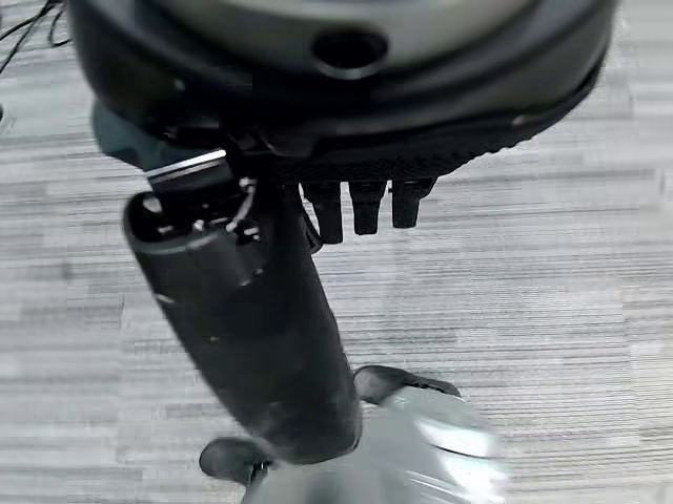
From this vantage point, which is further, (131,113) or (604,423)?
(604,423)

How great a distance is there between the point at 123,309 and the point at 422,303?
0.56m

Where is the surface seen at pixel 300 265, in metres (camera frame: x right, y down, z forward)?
(-0.009, 0.001, 0.078)

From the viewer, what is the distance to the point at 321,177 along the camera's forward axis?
70 mm

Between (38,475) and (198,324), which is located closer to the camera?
(198,324)

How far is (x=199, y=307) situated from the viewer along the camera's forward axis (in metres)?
0.07

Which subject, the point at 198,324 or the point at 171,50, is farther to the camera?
the point at 198,324

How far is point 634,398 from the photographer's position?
1.805 feet

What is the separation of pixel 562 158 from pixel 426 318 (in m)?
0.41

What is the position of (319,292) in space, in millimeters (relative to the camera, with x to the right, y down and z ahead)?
(-4, 9, 89)

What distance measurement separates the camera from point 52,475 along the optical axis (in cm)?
56.4

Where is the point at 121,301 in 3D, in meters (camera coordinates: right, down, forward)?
(-0.410, 0.080, 0.614)

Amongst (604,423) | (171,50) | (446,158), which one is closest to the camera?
(171,50)

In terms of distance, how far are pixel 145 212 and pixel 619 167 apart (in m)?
0.82

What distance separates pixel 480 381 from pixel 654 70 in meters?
0.73

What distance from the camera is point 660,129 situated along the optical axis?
0.62 metres

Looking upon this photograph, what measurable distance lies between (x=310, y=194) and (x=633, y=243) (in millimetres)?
749

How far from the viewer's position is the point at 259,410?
8.9 centimetres

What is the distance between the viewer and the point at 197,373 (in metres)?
0.58

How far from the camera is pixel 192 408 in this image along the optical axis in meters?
0.57

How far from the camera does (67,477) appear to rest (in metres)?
0.56

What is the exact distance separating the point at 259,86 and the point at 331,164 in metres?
0.02

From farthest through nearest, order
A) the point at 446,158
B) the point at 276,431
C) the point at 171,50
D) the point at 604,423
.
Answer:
the point at 604,423 → the point at 276,431 → the point at 446,158 → the point at 171,50
